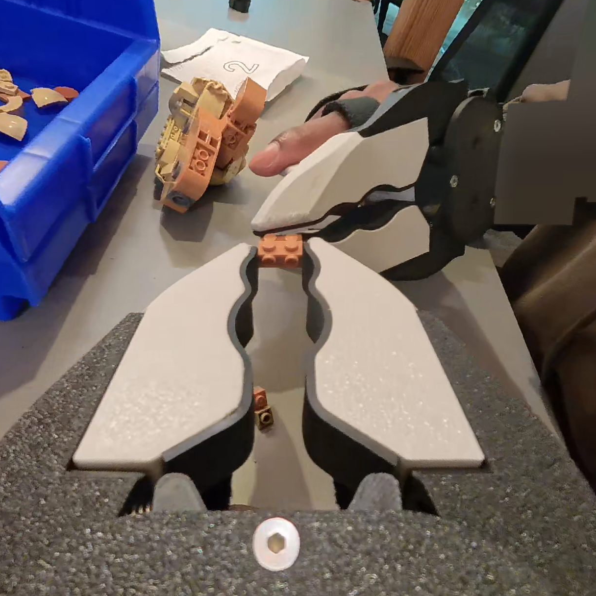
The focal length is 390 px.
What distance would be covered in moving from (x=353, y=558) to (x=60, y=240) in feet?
0.58

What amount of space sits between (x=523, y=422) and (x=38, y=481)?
0.08m

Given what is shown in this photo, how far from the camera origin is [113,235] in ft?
0.78

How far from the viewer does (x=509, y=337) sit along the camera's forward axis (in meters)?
0.29

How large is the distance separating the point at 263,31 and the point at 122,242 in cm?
81.8

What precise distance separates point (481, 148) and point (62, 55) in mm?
278

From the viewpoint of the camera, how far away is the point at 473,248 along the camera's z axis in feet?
1.15

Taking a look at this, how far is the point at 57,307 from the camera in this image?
197 millimetres

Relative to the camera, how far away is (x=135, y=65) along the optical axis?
22.6 cm

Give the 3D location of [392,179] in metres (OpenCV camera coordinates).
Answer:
(0.041, -0.053, 0.171)

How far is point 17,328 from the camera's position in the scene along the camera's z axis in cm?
18.3

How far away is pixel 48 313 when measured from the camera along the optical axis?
19.3 cm

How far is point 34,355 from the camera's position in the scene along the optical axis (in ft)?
0.58

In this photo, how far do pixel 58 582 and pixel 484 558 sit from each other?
0.05 meters

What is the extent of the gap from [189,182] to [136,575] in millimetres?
212

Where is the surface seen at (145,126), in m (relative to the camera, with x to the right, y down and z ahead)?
(-0.108, -0.123, 0.267)

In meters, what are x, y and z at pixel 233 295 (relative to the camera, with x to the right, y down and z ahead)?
(-0.016, -0.001, 0.099)

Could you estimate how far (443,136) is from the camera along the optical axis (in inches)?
7.24
